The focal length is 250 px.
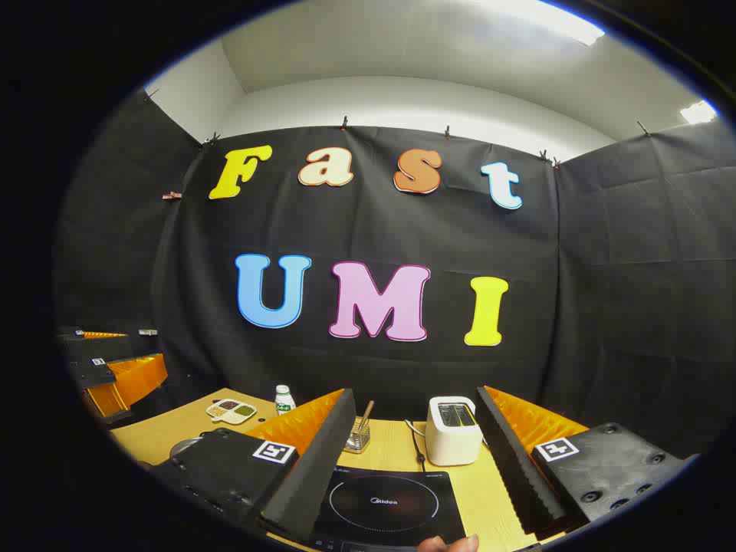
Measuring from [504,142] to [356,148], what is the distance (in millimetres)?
952

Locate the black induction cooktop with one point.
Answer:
(382,502)

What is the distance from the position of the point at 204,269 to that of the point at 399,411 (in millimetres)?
1068

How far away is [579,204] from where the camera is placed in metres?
0.846

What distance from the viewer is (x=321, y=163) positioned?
42.18 inches

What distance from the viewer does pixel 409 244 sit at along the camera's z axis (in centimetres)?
98.9

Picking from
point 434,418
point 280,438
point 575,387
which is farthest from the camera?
point 575,387

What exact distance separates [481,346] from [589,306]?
0.523m

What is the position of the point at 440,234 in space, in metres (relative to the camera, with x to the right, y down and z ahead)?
(0.299, -0.201, 0.988)

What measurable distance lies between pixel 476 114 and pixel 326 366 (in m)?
1.950

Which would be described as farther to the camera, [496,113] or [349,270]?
[496,113]

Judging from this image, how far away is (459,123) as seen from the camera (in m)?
1.242

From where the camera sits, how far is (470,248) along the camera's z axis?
964 millimetres

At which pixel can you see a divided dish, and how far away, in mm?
(231,411), 658 mm

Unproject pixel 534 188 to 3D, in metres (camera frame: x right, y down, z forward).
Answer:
(0.852, -0.541, 1.010)

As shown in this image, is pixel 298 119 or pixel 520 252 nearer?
pixel 520 252

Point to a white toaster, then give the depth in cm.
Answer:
(451, 429), 42.8 cm

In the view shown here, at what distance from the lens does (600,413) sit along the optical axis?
46.3cm

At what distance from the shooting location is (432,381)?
0.866m

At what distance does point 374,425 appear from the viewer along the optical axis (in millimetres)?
705
